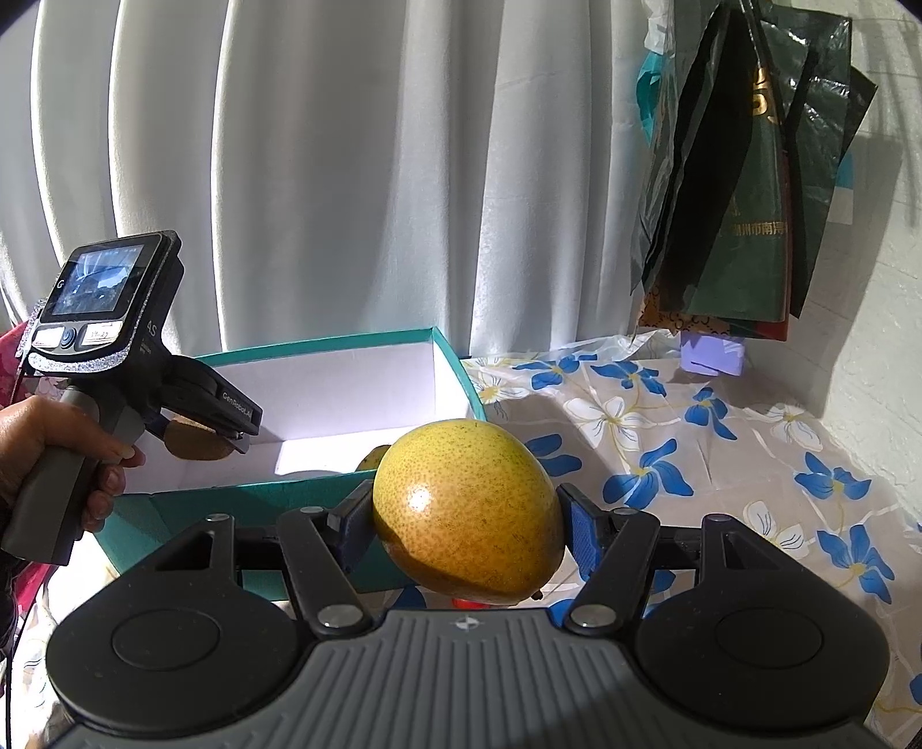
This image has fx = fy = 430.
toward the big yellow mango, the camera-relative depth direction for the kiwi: closer
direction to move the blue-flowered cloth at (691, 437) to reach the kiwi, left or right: left
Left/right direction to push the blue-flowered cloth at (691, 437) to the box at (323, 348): left.
